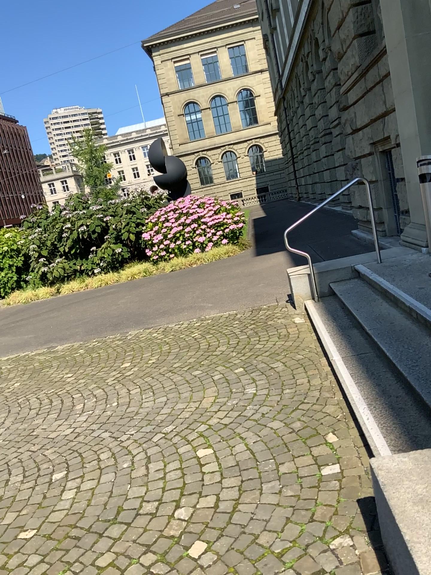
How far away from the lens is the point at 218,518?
2.32 m

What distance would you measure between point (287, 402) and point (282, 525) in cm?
130

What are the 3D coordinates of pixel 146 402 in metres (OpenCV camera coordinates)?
(-0.56, 0.99, 3.92)

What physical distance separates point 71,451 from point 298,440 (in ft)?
5.12

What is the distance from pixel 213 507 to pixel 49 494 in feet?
3.53

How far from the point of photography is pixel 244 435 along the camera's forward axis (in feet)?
10.1

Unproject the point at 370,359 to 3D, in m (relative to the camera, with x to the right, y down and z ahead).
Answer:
(1.16, 0.58, 3.57)

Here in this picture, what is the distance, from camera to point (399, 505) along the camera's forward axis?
154cm

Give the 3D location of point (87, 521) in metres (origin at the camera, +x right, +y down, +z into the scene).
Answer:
(-0.67, 1.26, 2.52)

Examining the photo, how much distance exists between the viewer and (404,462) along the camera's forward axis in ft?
5.76

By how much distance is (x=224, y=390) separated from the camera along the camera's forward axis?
3865 mm

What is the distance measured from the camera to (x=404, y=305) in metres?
4.00

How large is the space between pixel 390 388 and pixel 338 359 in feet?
2.57

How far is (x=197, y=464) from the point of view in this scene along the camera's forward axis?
2848mm

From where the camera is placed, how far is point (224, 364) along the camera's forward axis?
448cm

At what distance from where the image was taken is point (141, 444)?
3.22m
